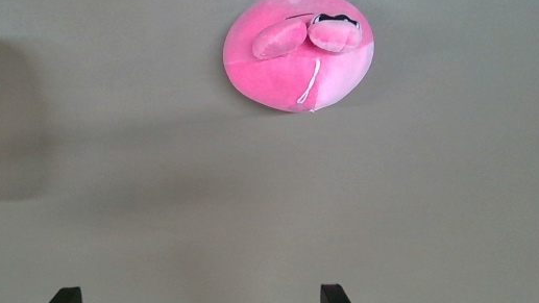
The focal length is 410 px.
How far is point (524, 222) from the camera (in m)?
0.633
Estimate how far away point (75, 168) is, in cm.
64.6
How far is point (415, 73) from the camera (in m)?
0.589
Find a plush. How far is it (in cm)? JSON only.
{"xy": [299, 50], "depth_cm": 44.3}
